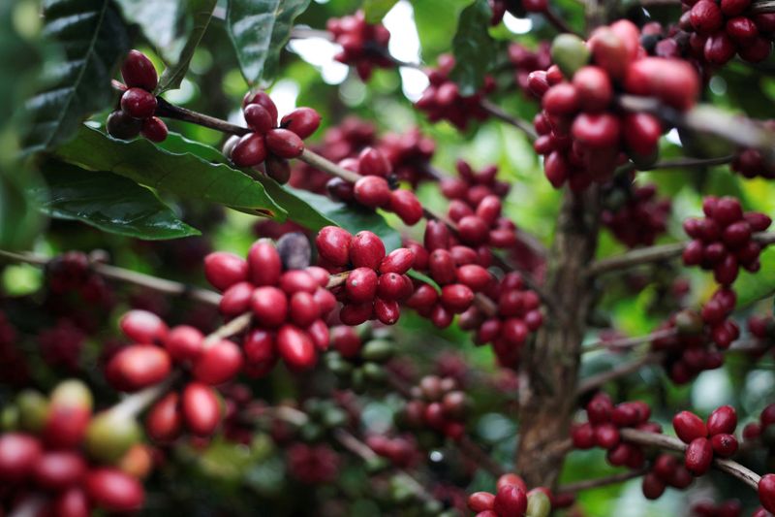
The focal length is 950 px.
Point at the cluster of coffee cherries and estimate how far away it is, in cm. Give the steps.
Location: (594, 110)
Endpoints: (543, 168), (646, 57)
Size in the image = √((646 − 543)² + (168 − 57)²) = 151 px
Real size ≈ 4.1 cm
Distance from the camera = focal length × real size ÷ size in the image = 950 × 4.1 ÷ 151 = 25.8 cm
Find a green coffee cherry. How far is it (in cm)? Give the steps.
Location: (111, 436)
Endpoints: (86, 451), (137, 421)
Size in the image = √((137 − 86)² + (451 − 421)²) = 59 px
Real size ≈ 1.4 cm
Distance from the camera = focal length × real size ÷ size in the image = 950 × 1.4 ÷ 59 = 22.5 cm
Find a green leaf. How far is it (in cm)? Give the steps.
Location: (170, 171)
Endpoints: (59, 147), (286, 213)
Size in the image = √((286 − 59)² + (213 − 147)²) = 236 px
Real size ≈ 8.4 cm
Distance from the camera = focal length × real size ÷ size in the image = 950 × 8.4 ÷ 236 = 33.8 cm
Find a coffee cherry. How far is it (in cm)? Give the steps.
Location: (114, 490)
Endpoints: (86, 479), (143, 500)
Size in the image = √((143 − 86)² + (500 − 479)²) = 61 px
Real size ≈ 1.4 cm
Distance from the camera = focal length × real size ÷ size in the image = 950 × 1.4 ÷ 61 = 21.8 cm
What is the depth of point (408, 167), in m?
0.51
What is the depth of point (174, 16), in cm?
27.8
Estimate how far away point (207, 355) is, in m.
0.24
